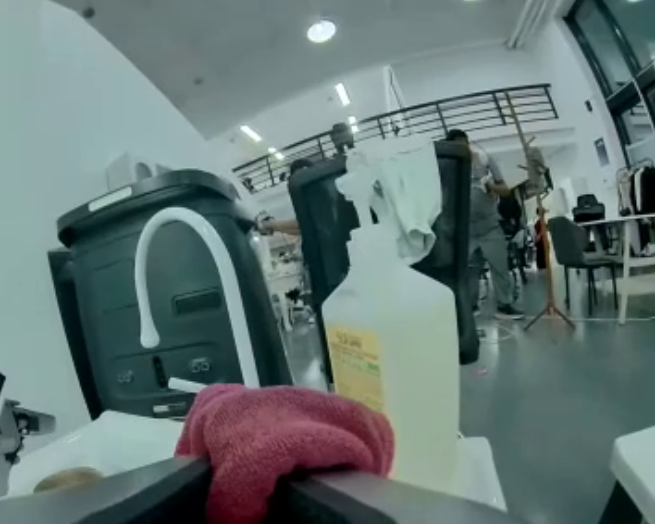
**Question:** Let me know the depth of the spot at pixel column 363, row 104. (in inches)
**Answer:** 230.4

**Question:** At what distance from the camera does the spot at pixel column 184, row 395 appear, in inches?
**Answer:** 23.6

**Question:** Camera-to-spot at pixel column 469, row 178 range, in inches?
**Answer:** 30.9

**Question:** Which of the spot at pixel column 400, row 460 and the spot at pixel column 160, row 204 is the camera farther from?
**Answer:** spot at pixel column 160, row 204

**Question:** From where the camera stands, is the spot at pixel column 91, row 145 or the spot at pixel column 361, row 328 closer?
**Answer:** spot at pixel column 361, row 328

**Question:** How far is it from the spot at pixel column 160, row 204 over to the spot at pixel column 469, row 178, in inches?
**Answer:** 32.1

**Question:** Give an estimate of the distance between the spot at pixel column 184, row 395 and the spot at pixel column 363, row 104. (in inches)
**Answer:** 255.6

